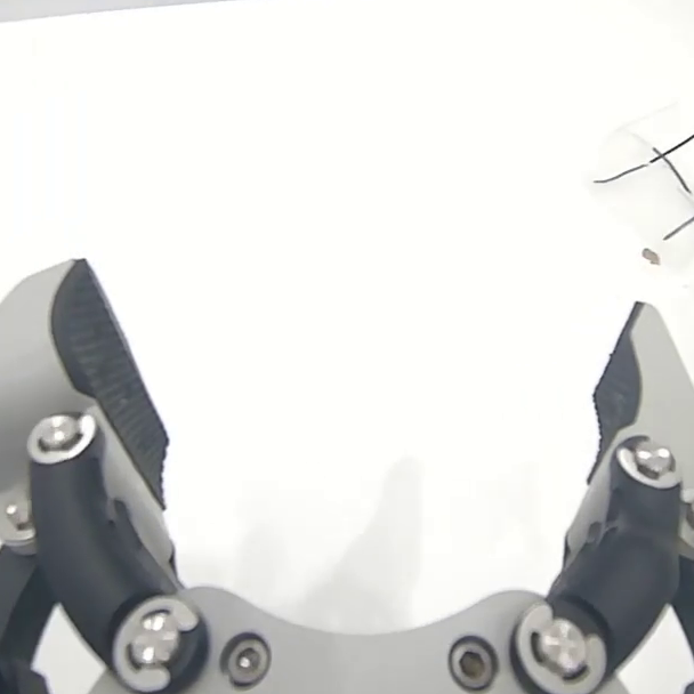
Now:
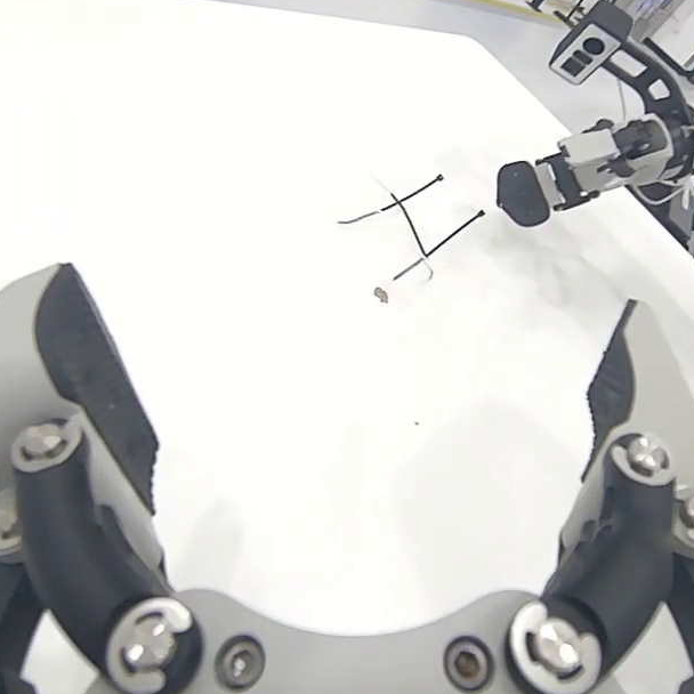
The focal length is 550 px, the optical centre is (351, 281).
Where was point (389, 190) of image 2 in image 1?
[649, 142]
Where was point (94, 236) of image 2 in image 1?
[354, 205]
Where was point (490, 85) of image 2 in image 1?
out of view
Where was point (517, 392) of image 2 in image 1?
out of view
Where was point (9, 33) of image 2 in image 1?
[271, 43]
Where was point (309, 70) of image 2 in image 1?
[548, 30]
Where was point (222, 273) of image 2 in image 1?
[474, 234]
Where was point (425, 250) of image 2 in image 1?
out of view
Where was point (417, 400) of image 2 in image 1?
out of view
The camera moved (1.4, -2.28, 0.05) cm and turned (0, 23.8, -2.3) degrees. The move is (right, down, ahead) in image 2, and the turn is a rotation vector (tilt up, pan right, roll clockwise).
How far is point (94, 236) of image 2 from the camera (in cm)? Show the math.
Same point in image 1: (354, 205)
Lens distortion: small
With the camera's turn undone = (354, 205) rotated by (0, -23.8, 2.3) degrees = (116, 194)
Disparity in y = 194 - 236 = -42 px
Pixels from centre = 194 - 281 = -87 px
Depth = (focal length * move down - pixels from centre * move ahead) / disparity = (550 * (-2.28) - (-87) * 0.05) / (-42) = (-1254 - (-4.35)) / (-42) = -1249.65 / (-42) = 29.8 cm
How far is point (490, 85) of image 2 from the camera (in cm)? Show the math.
Same point in image 1: out of view, so can't triangulate
Depth by eye: about 77.4 cm
